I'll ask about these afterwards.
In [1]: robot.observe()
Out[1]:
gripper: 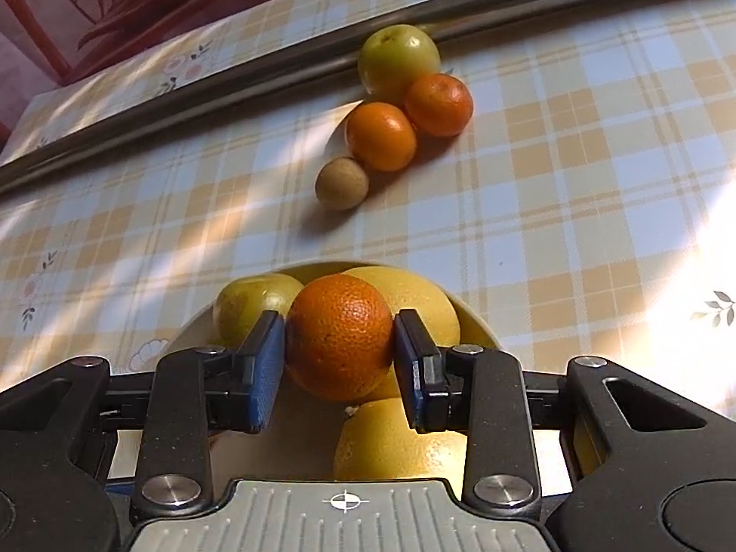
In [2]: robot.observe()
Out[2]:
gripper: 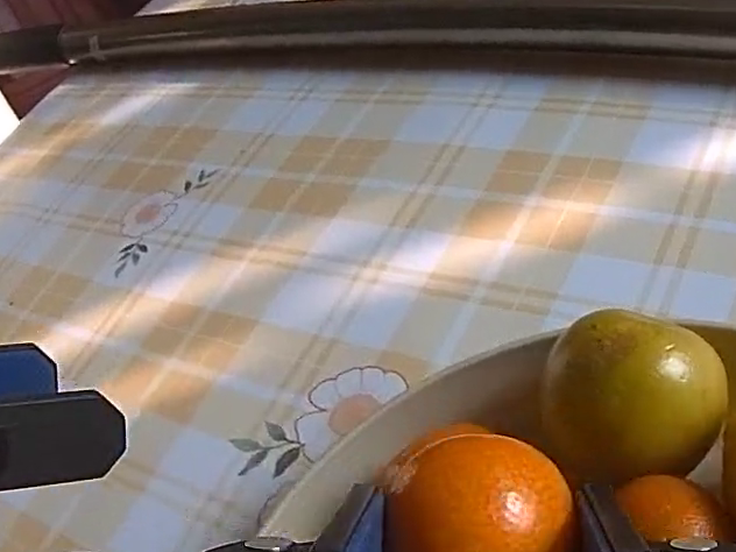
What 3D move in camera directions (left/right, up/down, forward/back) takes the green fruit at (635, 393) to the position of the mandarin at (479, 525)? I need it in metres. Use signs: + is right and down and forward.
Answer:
[-0.035, 0.013, -0.067]
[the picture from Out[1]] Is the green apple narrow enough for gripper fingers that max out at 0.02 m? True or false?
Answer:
false
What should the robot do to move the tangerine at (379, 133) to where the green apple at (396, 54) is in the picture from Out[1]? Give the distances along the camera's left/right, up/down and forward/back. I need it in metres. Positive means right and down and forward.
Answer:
[0.011, -0.046, 0.017]
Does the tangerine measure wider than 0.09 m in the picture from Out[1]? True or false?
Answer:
false
